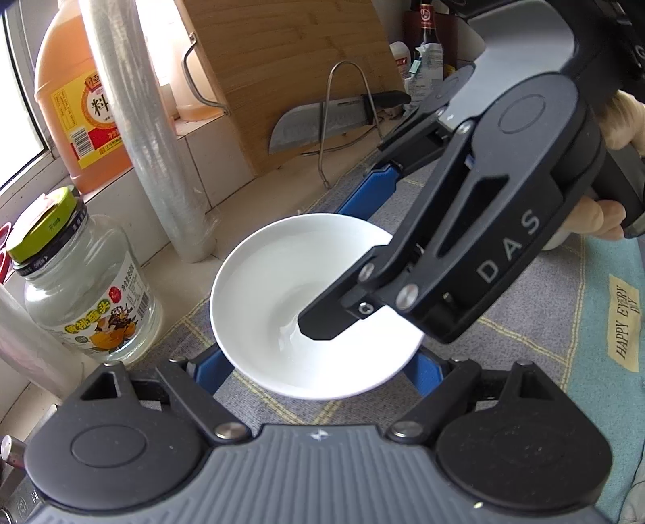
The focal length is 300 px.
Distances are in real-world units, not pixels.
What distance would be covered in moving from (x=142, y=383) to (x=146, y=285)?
0.19 m

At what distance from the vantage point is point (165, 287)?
0.29 m

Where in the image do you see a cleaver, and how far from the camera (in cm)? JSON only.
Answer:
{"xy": [299, 127], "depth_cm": 31.5}

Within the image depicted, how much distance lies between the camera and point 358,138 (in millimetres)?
458

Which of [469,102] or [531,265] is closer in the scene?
[469,102]

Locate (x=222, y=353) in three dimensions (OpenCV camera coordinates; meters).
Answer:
(-0.043, 0.036, 0.125)

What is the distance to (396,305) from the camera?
0.07 metres

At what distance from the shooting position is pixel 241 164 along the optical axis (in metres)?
0.38

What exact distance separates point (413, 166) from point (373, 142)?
12.92 inches

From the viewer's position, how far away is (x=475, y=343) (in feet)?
0.68

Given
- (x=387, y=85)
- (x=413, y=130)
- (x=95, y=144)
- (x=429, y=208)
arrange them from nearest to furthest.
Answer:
(x=429, y=208) → (x=413, y=130) → (x=95, y=144) → (x=387, y=85)

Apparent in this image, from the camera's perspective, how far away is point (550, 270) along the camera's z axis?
241 mm

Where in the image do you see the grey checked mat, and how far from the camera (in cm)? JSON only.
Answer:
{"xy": [517, 309], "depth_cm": 22.1}

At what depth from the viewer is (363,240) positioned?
0.567 feet

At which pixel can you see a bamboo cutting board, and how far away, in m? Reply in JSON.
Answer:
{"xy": [290, 61], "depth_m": 0.291}

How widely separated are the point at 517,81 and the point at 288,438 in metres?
0.12

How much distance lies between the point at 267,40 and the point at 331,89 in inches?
4.29

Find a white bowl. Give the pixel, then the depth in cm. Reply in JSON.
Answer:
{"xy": [266, 298], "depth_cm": 17.4}

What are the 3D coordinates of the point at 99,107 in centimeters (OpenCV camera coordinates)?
(-21.9, -16.4, 20.6)

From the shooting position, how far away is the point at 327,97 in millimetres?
317

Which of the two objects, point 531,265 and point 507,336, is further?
point 531,265
